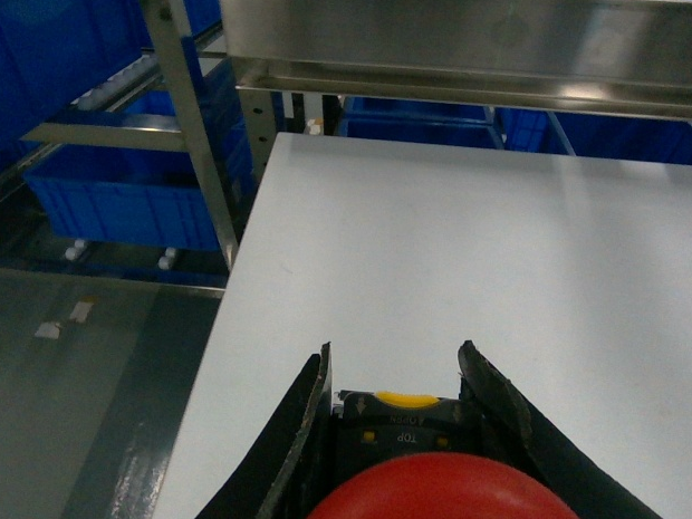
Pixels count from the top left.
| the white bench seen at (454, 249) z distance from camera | 17in |
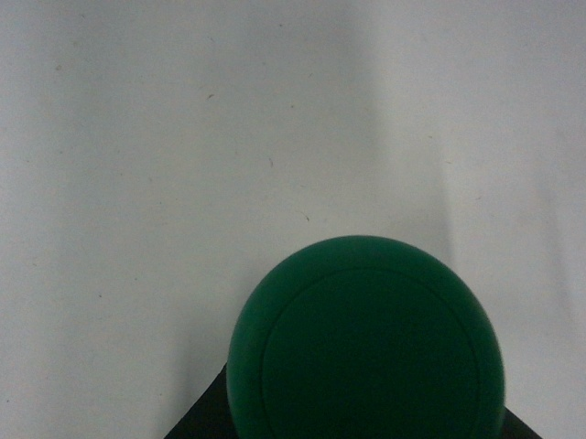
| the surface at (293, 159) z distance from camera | 5in |
